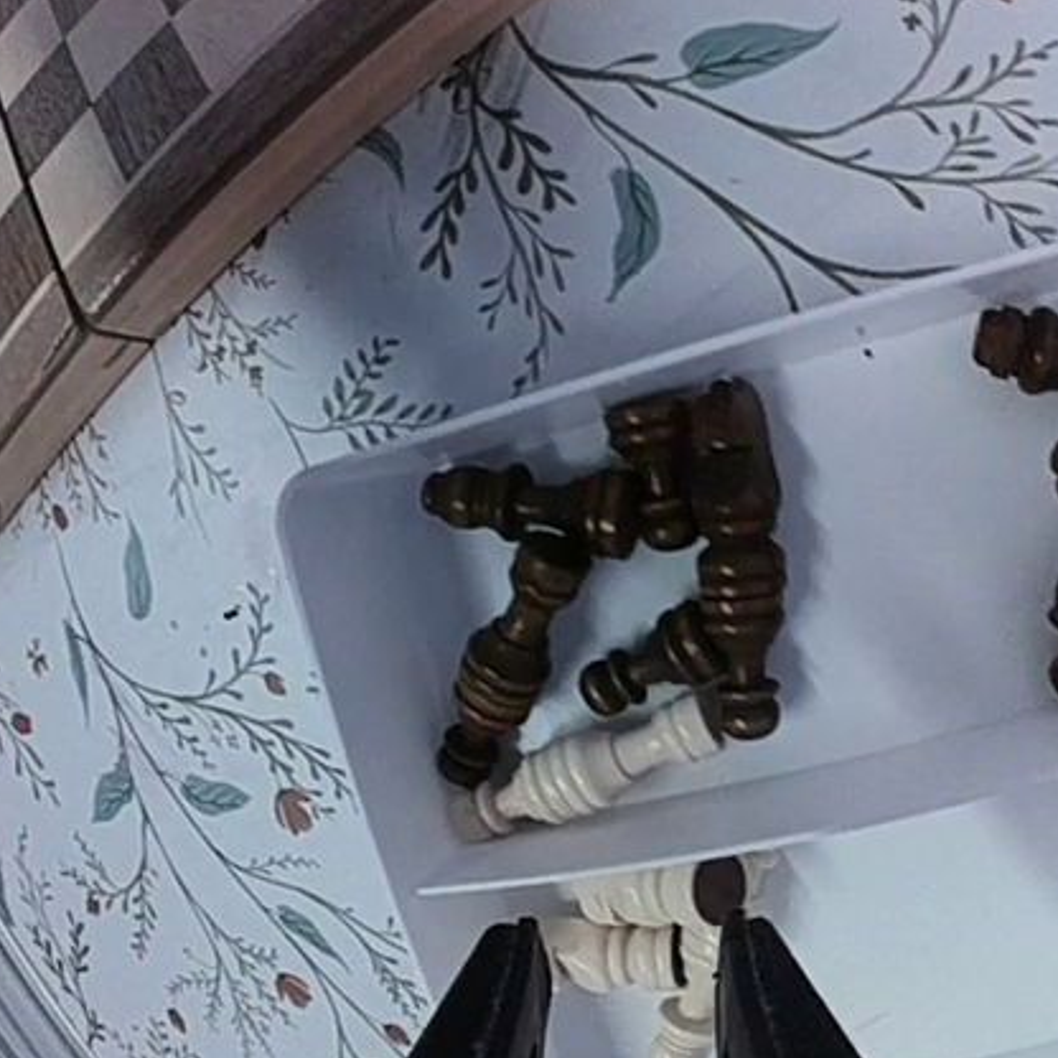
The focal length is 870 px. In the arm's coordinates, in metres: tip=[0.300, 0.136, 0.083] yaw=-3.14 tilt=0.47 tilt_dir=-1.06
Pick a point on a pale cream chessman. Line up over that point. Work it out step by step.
Pale cream chessman: pixel (586, 771)
Where the gripper would land: (714, 763)
Error right in the picture: about -0.022 m
Error up in the picture: about 0.002 m
Picture right, in the arm's axes = (cos(yaw), sin(yaw)) = (cos(-3.14), sin(-3.14)) = (-1.000, -0.002)
Picture up, in the arm's axes = (-sin(yaw), cos(yaw)) = (0.002, -1.000)
Move = error right * picture right + error up * picture up = -0.022 * (-1.000, -0.002) + 0.002 * (0.002, -1.000) = (0.022, -0.002) m
New position = tip + move = (0.300, 0.136) + (0.022, -0.002) = (0.322, 0.134) m
Length of the move = sqrt(0.022^2 + (-0.002)^2) = 0.022 m
Lined up before moving (within 0.02 m)? 0.022 >= 0.02, so no
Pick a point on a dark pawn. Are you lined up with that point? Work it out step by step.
Dark pawn: pixel (675, 652)
Where the gripper would land: (714, 763)
Error right in the picture: about -0.005 m
Error up in the picture: about 0.026 m
Picture right, in the arm's axes = (cos(yaw), sin(yaw)) = (cos(-3.14), sin(-3.14)) = (-1.000, -0.002)
Picture up, in the arm's axes = (-sin(yaw), cos(yaw)) = (0.002, -1.000)
Move = error right * picture right + error up * picture up = -0.005 * (-1.000, -0.002) + 0.026 * (0.002, -1.000) = (0.005, -0.026) m
New position = tip + move = (0.300, 0.136) + (0.005, -0.026) = (0.305, 0.110) m
Length of the move = sqrt(0.005^2 + (-0.026)^2) = 0.026 m
Lined up (within 0.02 m)? 0.026 >= 0.02, so no
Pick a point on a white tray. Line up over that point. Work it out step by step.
White tray: pixel (929, 537)
Where the gripper would land: (714, 763)
Error right in the picture: about 0.042 m
Error up in the picture: about 0.045 m
Picture right, in the arm's axes = (cos(yaw), sin(yaw)) = (cos(-3.14), sin(-3.14)) = (-1.000, -0.002)
Picture up, in the arm's axes = (-sin(yaw), cos(yaw)) = (0.002, -1.000)
Move = error right * picture right + error up * picture up = 0.042 * (-1.000, -0.002) + 0.045 * (0.002, -1.000) = (-0.042, -0.045) m
New position = tip + move = (0.300, 0.136) + (-0.042, -0.045) = (0.258, 0.091) m
Length of the move = sqrt((-0.042)^2 + (-0.045)^2) = 0.062 m
Lined up before moving (within 0.02 m)? 0.062 >= 0.02, so no
